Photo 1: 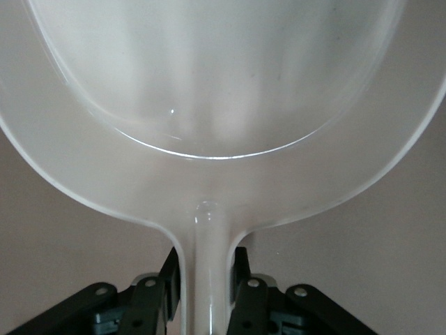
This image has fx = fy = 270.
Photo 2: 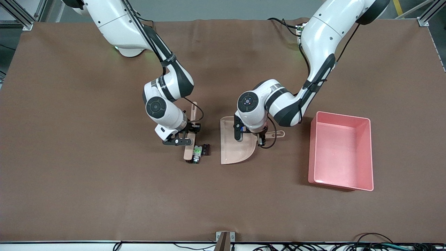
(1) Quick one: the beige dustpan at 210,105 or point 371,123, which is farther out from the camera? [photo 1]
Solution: beige dustpan at 210,105
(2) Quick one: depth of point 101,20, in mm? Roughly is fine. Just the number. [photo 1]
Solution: 155
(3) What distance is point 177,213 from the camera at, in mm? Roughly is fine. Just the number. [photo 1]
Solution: 148
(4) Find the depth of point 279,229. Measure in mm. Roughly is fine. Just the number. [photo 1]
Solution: 209
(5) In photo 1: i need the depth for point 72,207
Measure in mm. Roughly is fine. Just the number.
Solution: 210
